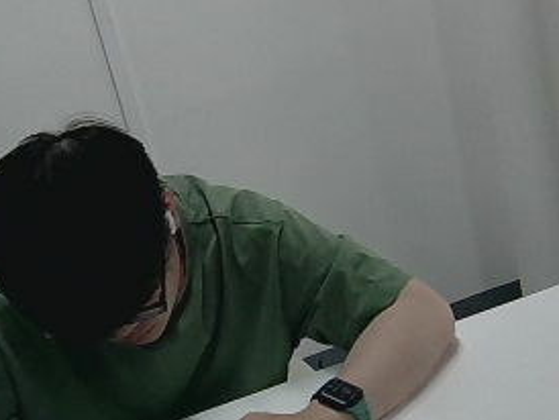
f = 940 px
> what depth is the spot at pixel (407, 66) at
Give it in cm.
245.8 centimetres
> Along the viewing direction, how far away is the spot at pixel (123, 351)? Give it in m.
1.107 metres
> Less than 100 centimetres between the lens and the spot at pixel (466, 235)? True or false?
false
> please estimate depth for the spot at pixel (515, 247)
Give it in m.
2.396 metres
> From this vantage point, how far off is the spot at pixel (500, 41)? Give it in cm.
217.0 centimetres
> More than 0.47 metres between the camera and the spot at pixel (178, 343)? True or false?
true
